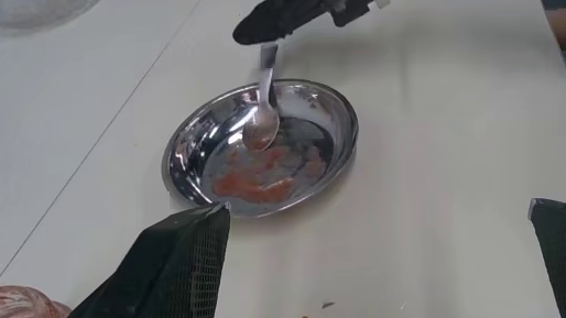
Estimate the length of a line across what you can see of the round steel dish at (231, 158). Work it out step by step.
Actual span ≈ 13.8 cm
Edges: (165, 184), (354, 113)
Span in pixels = √((354 - 165)² + (184 - 113)²) = 202 px
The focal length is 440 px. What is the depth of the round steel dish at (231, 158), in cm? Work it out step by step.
Depth = focal length × actual span / span in pixels = 440 × 13.8 / 202 = 30.1 cm
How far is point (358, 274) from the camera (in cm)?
24.7
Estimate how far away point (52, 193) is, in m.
0.341
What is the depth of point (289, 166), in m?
0.312
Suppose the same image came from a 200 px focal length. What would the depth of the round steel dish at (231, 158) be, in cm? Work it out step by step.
Depth = focal length × actual span / span in pixels = 200 × 13.8 / 202 = 13.7 cm
